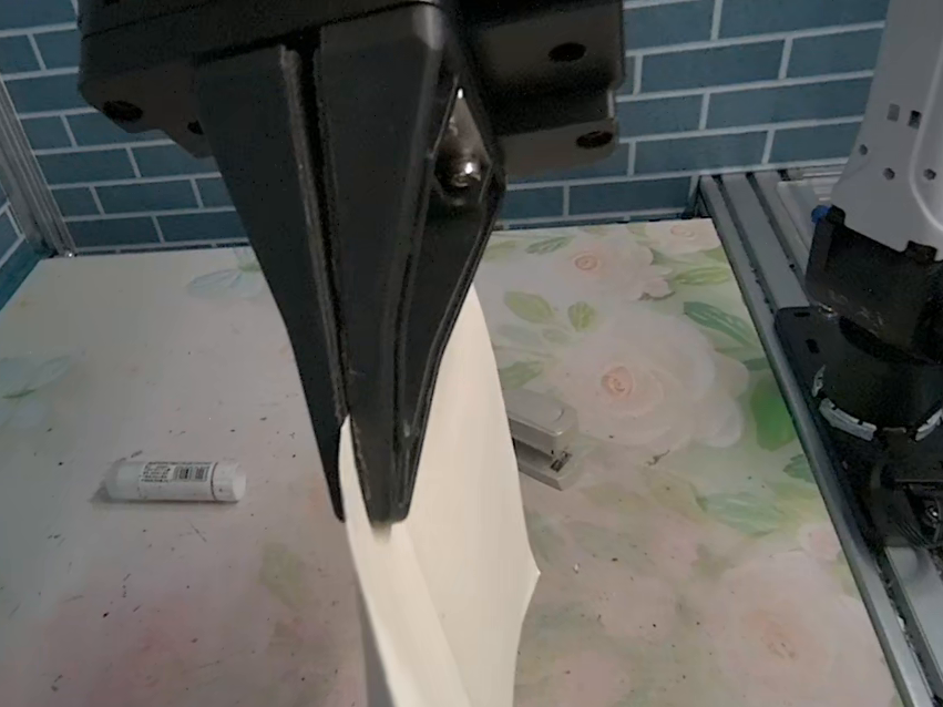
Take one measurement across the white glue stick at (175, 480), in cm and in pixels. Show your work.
True span ≈ 10.5 cm
Endpoints: (105, 480), (245, 481)
Span in the image = √((245 − 105)² + (481 − 480)²) = 140 px
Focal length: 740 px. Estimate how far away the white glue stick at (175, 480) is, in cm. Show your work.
Depth = focal length × true span / span in the image = 740 × 10.5 / 140 = 55.5 cm
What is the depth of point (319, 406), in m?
0.132
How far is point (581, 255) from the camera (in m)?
0.683
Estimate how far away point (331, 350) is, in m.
0.129
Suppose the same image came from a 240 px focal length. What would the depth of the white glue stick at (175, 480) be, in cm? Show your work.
Depth = focal length × true span / span in the image = 240 × 10.5 / 140 = 18.0 cm
